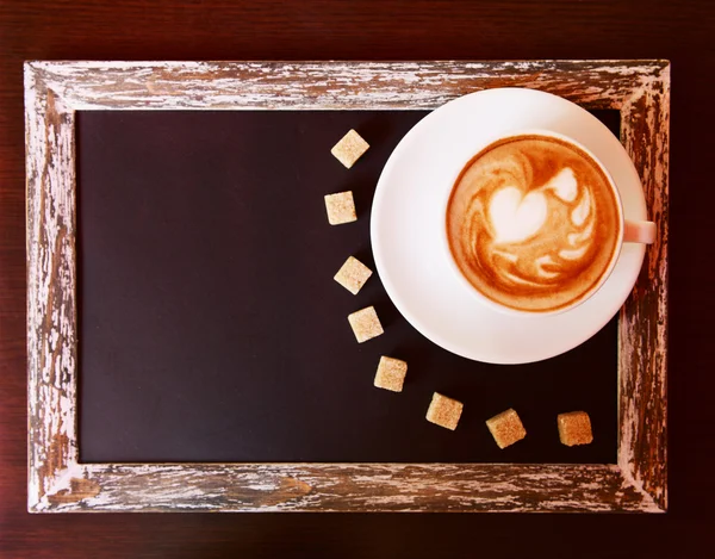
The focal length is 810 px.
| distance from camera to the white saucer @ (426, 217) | 44.6 centimetres |
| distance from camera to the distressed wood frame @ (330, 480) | 49.3 centimetres |
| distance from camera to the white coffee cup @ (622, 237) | 41.0 centimetres |
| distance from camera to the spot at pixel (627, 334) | 48.9 centimetres |
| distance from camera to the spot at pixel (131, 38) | 50.0 centimetres |
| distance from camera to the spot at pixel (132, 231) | 49.3 centimetres |
